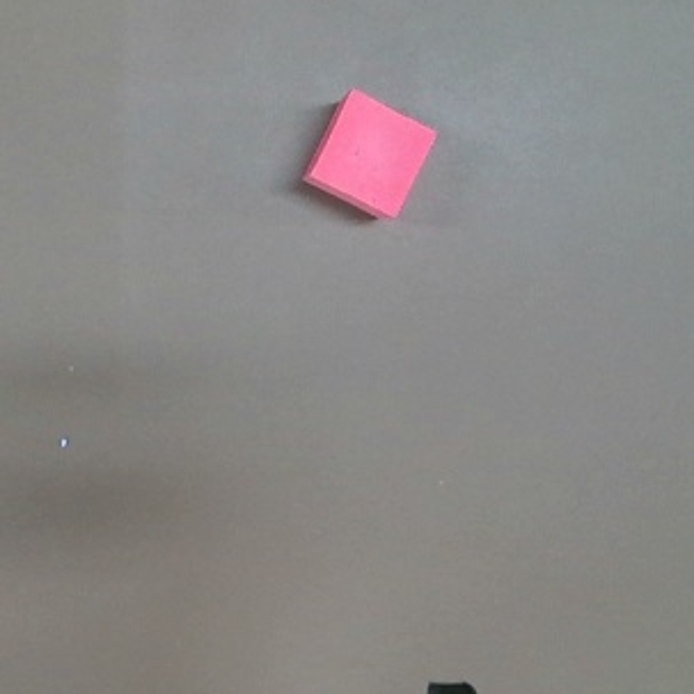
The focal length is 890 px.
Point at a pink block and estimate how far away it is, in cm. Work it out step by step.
Position in the image: (374, 147)
Edges: (348, 200), (393, 110)
Apparent size = sqrt((393 - 348)^2 + (200 - 110)^2) = 101 px
Real size: about 6.1 cm
Depth = focal length * real size / apparent size = 890 * 6.1 / 101 = 53.8 cm
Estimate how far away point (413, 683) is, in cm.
67.7
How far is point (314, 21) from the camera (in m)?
0.594
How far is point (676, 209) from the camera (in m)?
0.613
